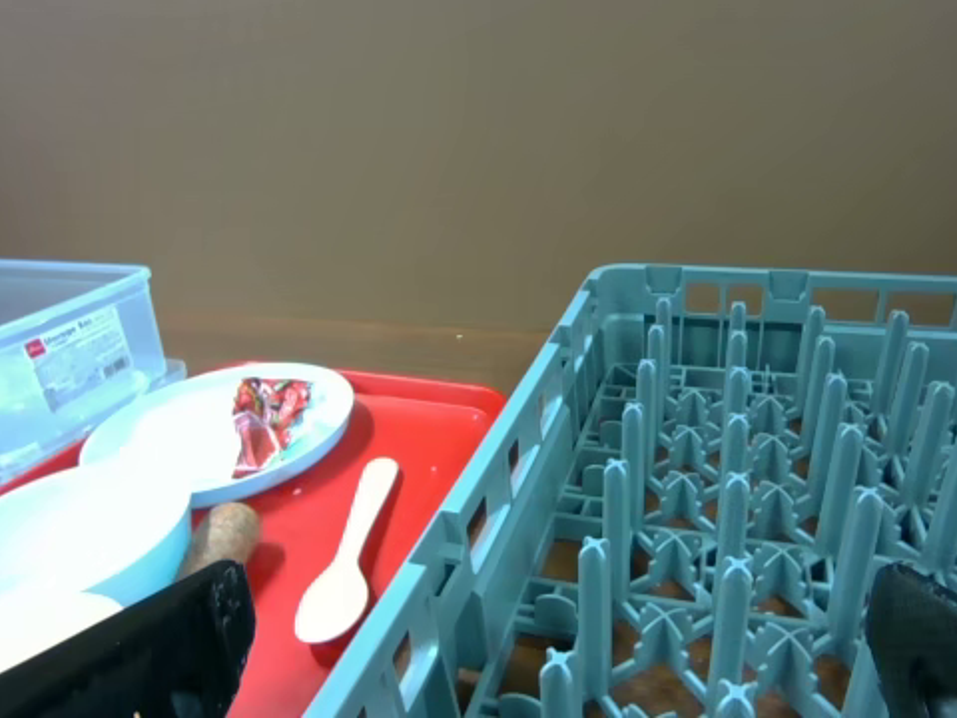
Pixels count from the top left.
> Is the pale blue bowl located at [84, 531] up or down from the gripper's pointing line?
down
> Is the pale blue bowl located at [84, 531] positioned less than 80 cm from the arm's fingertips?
Yes.
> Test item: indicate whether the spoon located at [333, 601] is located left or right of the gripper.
left
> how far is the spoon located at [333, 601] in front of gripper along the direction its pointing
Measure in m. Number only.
0.173
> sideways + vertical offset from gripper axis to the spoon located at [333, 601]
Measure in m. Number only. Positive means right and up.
-0.116, -0.177
